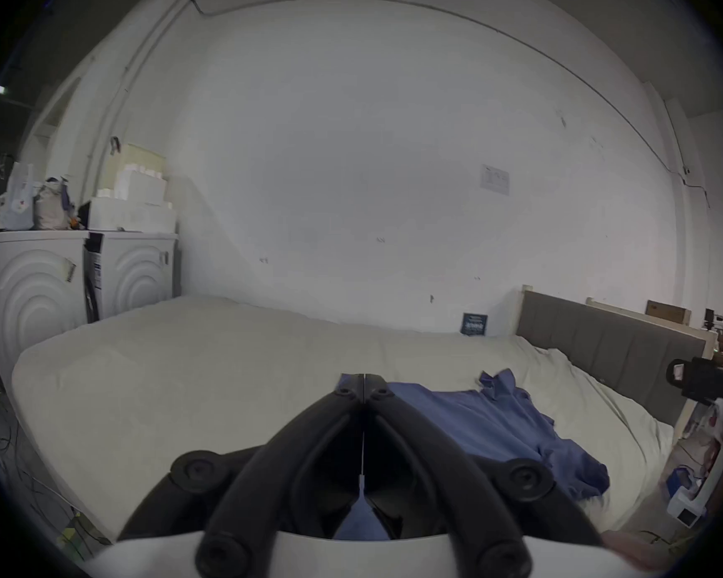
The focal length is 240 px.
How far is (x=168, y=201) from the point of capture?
3.912 ft

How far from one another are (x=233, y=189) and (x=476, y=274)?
154.3cm

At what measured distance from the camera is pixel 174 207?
120.2 centimetres

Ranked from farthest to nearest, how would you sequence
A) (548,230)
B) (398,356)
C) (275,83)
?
(548,230), (275,83), (398,356)

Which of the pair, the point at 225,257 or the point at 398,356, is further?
the point at 225,257

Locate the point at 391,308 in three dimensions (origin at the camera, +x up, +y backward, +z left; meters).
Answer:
(-0.113, -1.309, -0.168)

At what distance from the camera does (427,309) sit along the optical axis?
1314 mm

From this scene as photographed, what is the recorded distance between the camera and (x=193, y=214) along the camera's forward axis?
1.215 meters

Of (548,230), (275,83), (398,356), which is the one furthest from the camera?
(548,230)

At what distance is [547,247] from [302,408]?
1709 millimetres

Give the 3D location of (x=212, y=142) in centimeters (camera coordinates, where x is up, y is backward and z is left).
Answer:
(94.0, -114.2, 98.4)

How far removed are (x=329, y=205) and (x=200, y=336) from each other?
2.972 ft

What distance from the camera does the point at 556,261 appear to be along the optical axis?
1289 millimetres

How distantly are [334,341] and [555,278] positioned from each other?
156.0 cm

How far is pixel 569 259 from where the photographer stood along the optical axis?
4.229 feet

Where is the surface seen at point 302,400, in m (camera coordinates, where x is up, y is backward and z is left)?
(-0.266, -0.513, 0.141)

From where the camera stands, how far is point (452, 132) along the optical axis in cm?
116.0

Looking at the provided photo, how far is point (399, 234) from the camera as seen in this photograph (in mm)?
1254

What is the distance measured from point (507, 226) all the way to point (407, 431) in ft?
5.059

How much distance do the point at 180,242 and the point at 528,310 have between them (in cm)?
219.3

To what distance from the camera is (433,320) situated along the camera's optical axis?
132.2cm

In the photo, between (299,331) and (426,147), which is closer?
(299,331)

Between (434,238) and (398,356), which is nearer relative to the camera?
(398,356)
